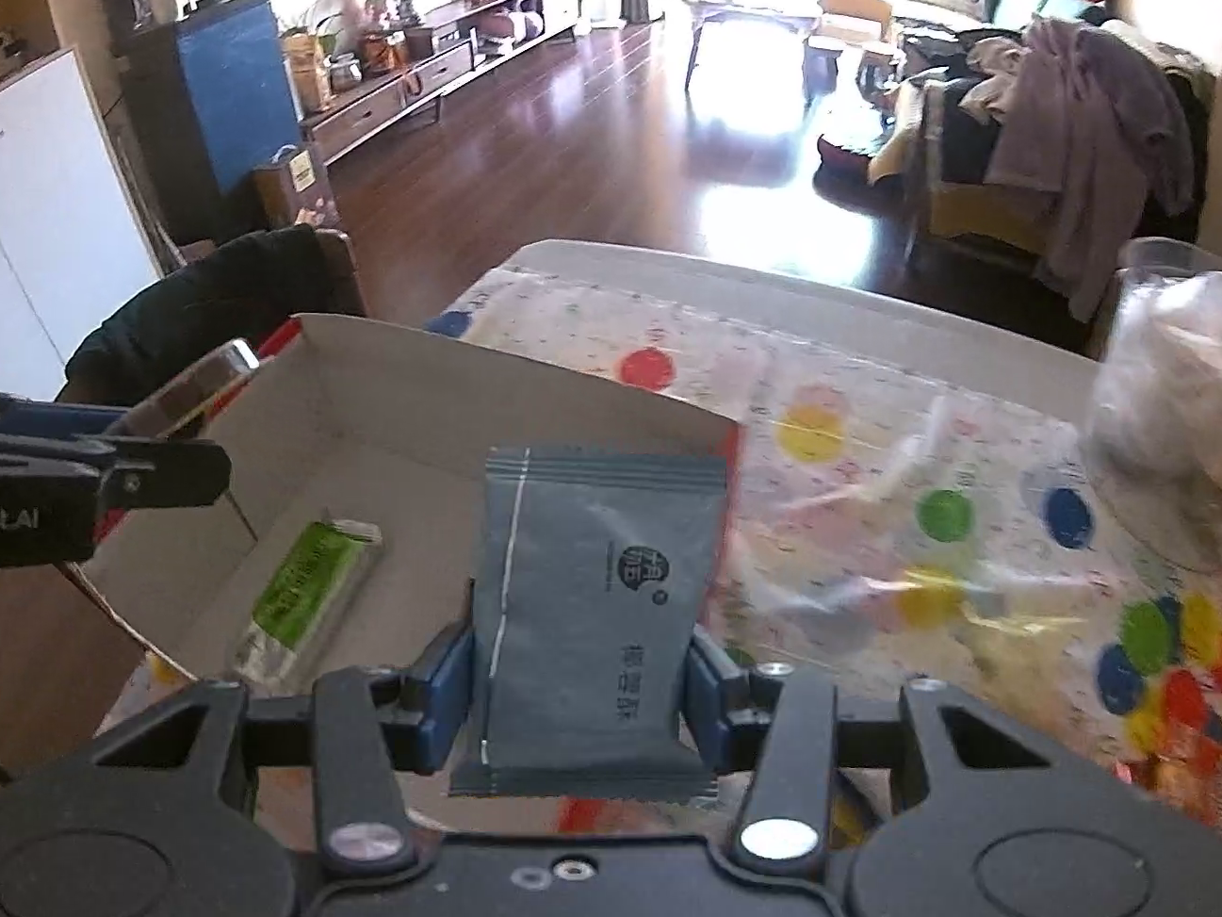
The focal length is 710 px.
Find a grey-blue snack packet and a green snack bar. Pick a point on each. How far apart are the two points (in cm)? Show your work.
Grey-blue snack packet: at (601, 589), depth ≈ 13.2 cm
Green snack bar: at (309, 589), depth ≈ 37.4 cm
Gap in the image plane ≈ 16.1 cm
Depth gap = 37.4 - 13.2 = 24.2 cm
Straight-line distance = √(gap in the image plane² + depth gap²) = √(16.1² + 24.2²) = 29.1 cm
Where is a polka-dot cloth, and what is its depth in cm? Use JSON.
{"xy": [921, 514], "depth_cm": 40.8}
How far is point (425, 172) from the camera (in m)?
2.60
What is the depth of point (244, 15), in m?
1.66
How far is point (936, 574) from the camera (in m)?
0.38
